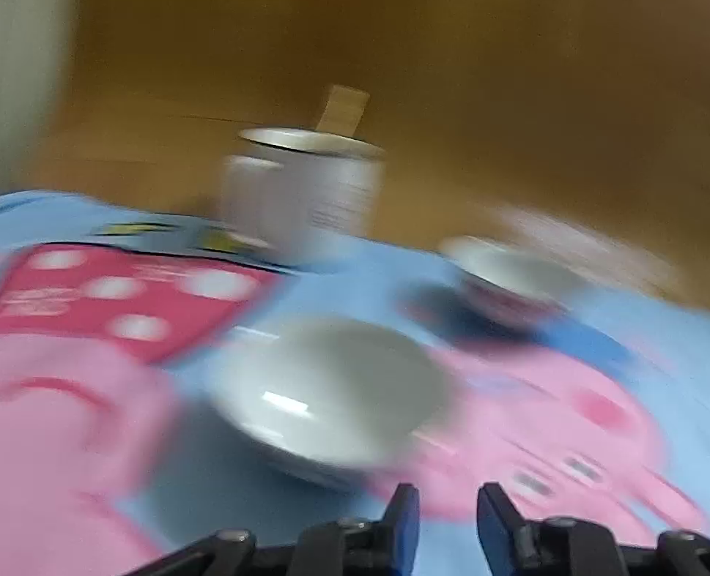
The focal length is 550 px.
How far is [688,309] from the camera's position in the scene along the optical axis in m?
0.451

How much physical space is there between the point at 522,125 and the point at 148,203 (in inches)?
13.46

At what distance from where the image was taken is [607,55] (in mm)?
426

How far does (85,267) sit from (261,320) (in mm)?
145

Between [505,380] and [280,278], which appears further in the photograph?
[280,278]

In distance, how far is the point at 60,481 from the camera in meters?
0.188

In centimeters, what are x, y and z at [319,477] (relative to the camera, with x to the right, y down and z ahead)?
(-1.3, 6.5, 18.1)

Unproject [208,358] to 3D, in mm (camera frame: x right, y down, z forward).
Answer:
(-77, 35, 277)

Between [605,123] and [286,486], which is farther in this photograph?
[605,123]

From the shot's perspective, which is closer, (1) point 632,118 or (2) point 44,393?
(2) point 44,393

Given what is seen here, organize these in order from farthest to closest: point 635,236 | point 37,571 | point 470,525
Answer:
point 635,236 > point 470,525 > point 37,571

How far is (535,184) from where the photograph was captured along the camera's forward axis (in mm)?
490

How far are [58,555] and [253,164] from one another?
268 mm

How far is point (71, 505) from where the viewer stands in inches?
7.02

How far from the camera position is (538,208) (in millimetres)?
496

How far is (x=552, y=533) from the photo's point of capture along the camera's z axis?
93 millimetres

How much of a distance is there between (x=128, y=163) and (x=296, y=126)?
0.533ft

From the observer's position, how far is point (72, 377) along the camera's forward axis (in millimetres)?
247

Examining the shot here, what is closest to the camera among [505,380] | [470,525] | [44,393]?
[470,525]

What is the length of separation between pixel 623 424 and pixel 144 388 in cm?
25.3

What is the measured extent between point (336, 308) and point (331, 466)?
0.177 metres

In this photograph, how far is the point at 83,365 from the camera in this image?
0.256 metres

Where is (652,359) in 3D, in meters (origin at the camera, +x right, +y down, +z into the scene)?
(0.207, 0.046, 0.339)
